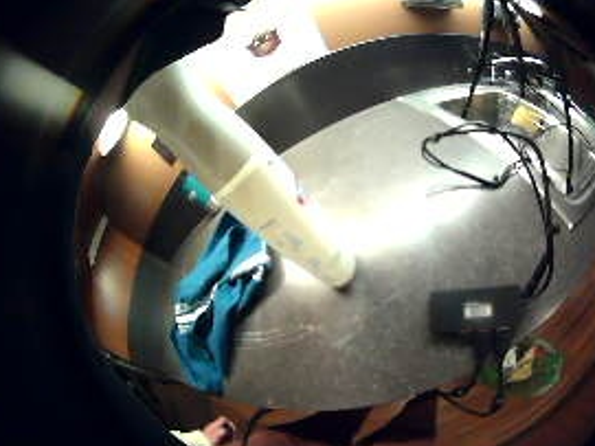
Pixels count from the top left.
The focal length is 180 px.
The range from the camera to the spot at x=273, y=339 is 22.3 cm.
The spot at x=306, y=236 and the spot at x=220, y=332 differ in depth, and the closer of them is the spot at x=306, y=236.
The photo places the spot at x=198, y=293 at a depth of 35.8 cm.
In this image, the depth of the spot at x=354, y=168 is roughly 30.6 cm.
